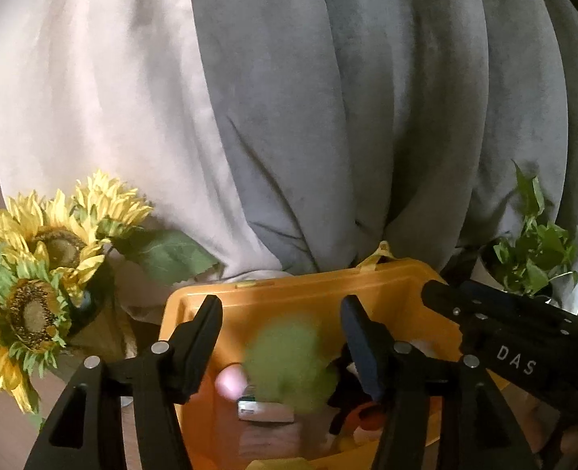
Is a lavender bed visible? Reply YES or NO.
NO.
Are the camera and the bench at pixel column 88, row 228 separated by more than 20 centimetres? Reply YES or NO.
No bench in this image.
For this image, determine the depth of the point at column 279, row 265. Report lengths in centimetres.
39.5
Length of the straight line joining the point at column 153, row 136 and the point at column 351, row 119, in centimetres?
20.1
